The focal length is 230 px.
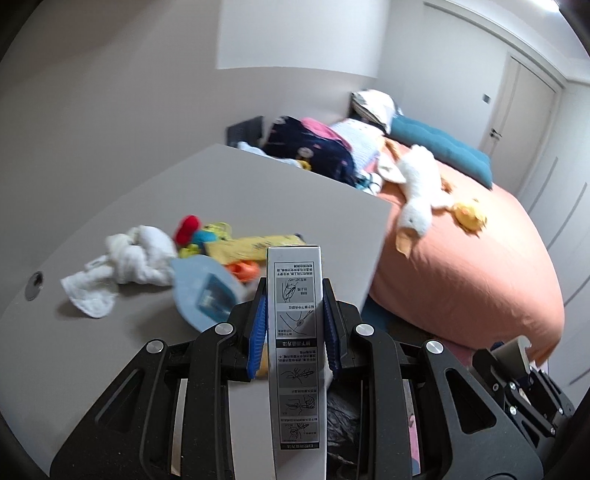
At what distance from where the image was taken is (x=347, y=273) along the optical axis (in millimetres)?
317

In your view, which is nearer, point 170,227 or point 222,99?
point 170,227

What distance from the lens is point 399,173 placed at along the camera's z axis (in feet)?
3.371

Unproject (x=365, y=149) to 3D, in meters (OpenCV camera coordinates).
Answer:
(0.337, -0.436, 1.002)

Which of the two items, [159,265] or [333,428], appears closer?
[159,265]

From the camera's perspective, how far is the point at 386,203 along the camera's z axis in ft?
1.496

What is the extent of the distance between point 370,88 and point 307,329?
8.797 ft

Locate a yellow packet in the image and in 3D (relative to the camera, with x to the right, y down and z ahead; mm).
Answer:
[254,245], at (-51, 7, 286)

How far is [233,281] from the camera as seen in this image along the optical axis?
25.6 centimetres

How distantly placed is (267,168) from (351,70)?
1397mm

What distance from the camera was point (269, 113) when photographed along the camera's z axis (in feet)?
2.415

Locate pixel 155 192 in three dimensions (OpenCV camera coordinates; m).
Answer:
(-0.286, -0.095, 0.399)

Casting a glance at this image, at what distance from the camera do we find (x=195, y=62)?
37.0 centimetres

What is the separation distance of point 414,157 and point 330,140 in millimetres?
663

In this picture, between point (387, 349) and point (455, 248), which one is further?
point (455, 248)

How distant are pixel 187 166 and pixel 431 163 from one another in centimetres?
119.1

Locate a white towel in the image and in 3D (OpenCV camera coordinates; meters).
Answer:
(132, 258), at (-0.200, 0.024, 0.229)

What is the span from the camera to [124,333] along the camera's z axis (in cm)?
20.3

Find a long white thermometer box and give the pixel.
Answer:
[297, 348]

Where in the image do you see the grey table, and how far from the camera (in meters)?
[258,192], 0.430 meters

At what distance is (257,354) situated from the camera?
76 millimetres

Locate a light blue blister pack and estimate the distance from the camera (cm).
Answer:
(206, 292), 21.7 cm
